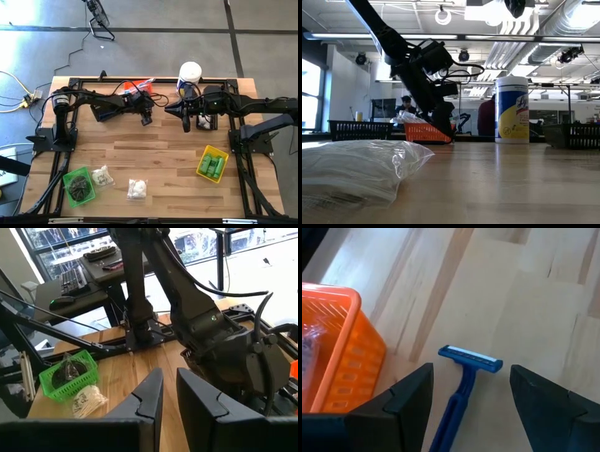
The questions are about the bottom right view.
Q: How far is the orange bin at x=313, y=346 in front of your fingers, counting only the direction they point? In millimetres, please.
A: about 39 mm
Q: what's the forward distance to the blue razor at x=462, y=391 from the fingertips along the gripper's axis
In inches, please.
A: about 0.5 in
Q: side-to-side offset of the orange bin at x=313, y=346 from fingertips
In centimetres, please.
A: 11.4 cm left
